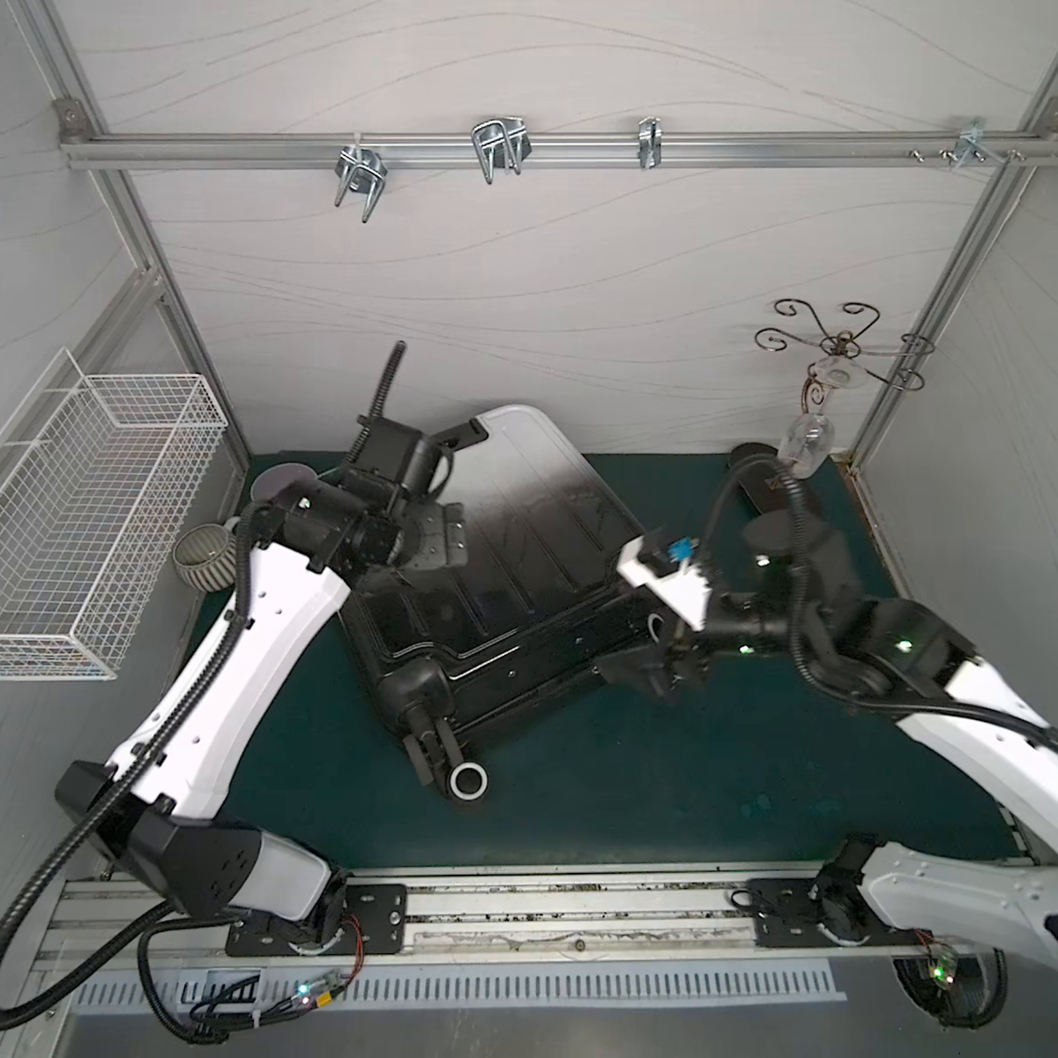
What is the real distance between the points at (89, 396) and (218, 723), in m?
0.569
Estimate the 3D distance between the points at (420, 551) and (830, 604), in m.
0.364
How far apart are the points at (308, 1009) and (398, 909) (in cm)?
12.5
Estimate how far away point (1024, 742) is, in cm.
43.2
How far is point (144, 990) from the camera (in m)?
0.684
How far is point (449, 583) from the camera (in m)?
0.782
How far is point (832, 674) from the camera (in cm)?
47.2
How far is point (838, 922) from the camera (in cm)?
67.1
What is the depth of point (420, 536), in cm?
62.4
